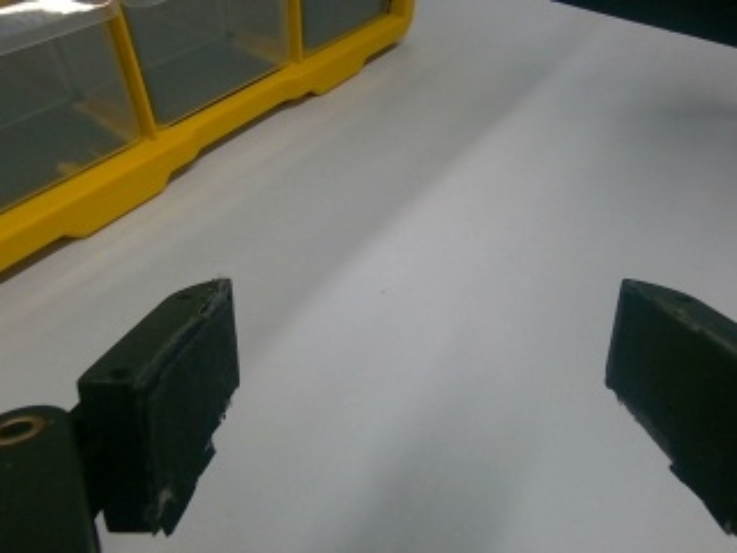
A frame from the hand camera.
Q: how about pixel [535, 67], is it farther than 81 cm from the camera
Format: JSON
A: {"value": false}
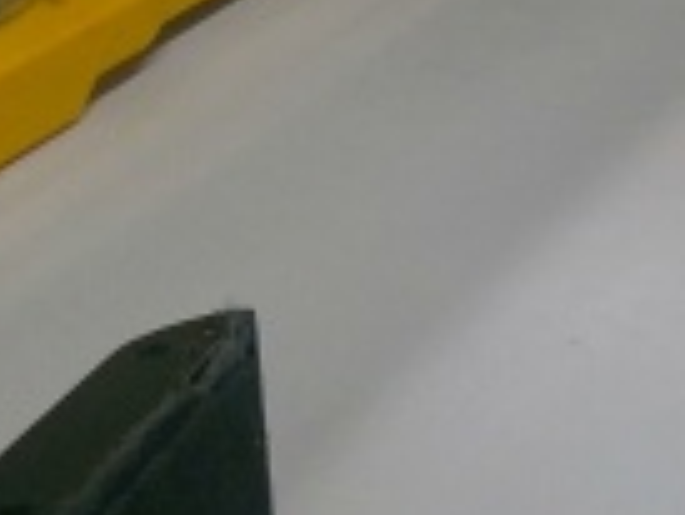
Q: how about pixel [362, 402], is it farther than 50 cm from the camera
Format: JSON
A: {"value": false}
